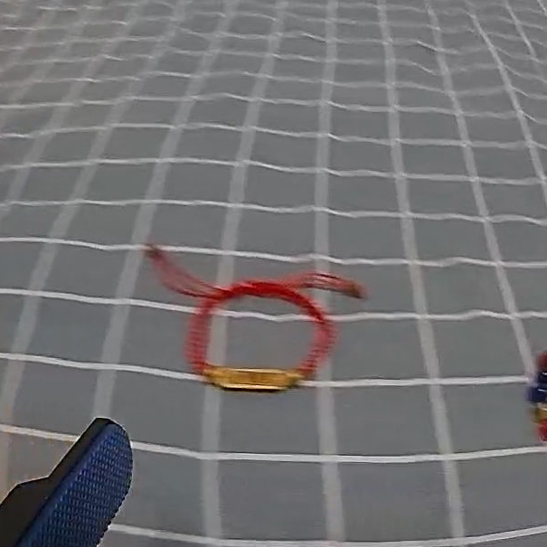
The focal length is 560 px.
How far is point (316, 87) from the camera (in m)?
0.41
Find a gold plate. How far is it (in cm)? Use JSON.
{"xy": [229, 379], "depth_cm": 23.7}
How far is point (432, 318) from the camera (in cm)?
27.4
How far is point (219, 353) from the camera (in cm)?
24.9
